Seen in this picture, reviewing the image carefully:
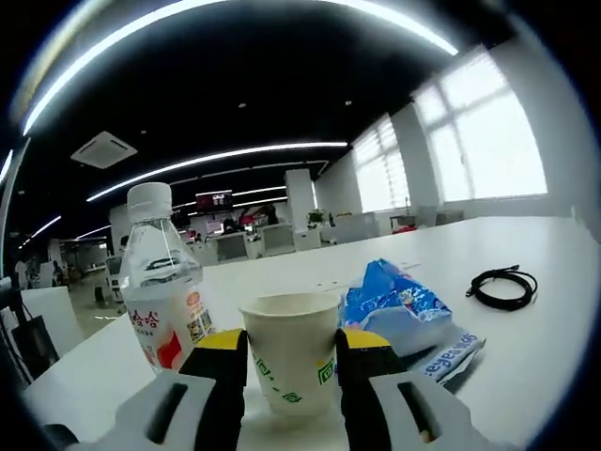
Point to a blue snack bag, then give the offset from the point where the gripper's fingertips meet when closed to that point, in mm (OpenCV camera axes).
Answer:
(399, 308), offset (81, 2, 5)

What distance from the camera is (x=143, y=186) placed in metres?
0.090

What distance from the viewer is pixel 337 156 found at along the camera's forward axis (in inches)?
217.81

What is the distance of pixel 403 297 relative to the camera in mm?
175

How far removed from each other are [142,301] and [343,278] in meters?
0.416

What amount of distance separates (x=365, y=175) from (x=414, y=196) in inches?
70.90

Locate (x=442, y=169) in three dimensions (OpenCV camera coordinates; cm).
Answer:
(204.5, -96.4, 208.6)

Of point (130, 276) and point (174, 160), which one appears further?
point (174, 160)

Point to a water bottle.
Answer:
(161, 289)

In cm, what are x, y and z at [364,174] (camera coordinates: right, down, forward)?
(166.5, -155.7, 442.6)

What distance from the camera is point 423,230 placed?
1.013 m

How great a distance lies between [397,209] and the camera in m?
3.375

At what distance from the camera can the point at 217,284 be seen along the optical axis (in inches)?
21.93

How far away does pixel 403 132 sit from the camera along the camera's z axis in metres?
2.684

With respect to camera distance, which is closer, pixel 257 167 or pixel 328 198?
pixel 257 167

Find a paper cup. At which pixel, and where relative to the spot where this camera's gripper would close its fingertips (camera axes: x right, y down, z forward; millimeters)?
(291, 349), offset (0, 6, -33)

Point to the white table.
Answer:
[545, 357]

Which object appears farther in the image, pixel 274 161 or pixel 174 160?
pixel 274 161

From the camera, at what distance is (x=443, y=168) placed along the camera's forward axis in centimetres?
206.1

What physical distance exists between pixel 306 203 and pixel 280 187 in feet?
3.227

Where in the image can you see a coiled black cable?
[500, 287]

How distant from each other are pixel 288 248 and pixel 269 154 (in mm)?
3298
